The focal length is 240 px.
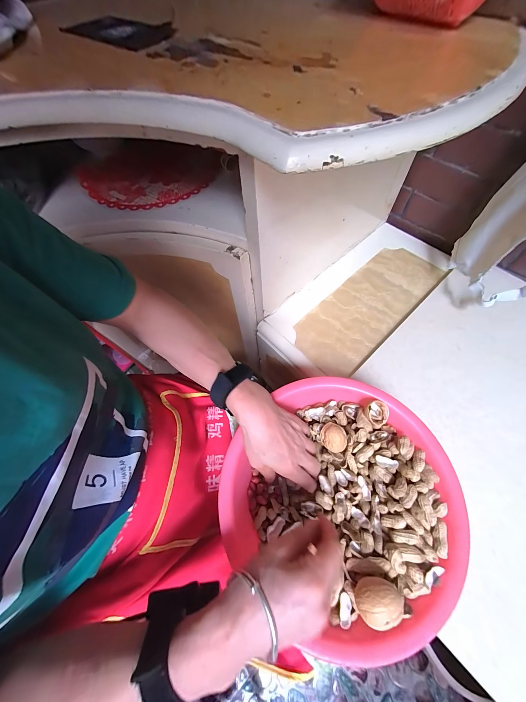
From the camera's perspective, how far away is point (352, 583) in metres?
0.251

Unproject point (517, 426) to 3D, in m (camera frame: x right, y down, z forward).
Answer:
(0.403, 0.119, 0.385)

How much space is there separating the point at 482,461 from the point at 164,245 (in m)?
0.597

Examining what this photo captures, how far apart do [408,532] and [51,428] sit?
1.146 feet

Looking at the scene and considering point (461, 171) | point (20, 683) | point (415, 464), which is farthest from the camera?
point (461, 171)

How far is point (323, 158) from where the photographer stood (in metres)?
0.200

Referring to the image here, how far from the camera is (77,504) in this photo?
0.204 meters

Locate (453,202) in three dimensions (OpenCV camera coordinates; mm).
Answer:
(410, -319, 523)

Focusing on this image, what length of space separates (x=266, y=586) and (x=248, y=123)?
0.388m

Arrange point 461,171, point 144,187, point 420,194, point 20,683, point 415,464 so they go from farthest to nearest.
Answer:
point 420,194 → point 461,171 → point 144,187 → point 415,464 → point 20,683

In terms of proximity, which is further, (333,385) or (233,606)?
(333,385)

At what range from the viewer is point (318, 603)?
0.185 metres

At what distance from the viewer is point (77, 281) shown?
21.9 cm

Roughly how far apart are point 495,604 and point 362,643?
0.662 ft

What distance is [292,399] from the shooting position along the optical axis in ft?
1.125

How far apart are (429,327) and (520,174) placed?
0.843 ft

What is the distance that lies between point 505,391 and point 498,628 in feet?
1.033

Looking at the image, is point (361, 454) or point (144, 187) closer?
point (361, 454)

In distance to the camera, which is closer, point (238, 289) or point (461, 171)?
point (238, 289)

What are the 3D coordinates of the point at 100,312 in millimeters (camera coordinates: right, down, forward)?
(-163, -39, 244)

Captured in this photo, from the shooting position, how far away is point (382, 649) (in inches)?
8.72

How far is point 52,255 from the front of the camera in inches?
7.86

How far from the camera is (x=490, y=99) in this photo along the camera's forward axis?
230 mm
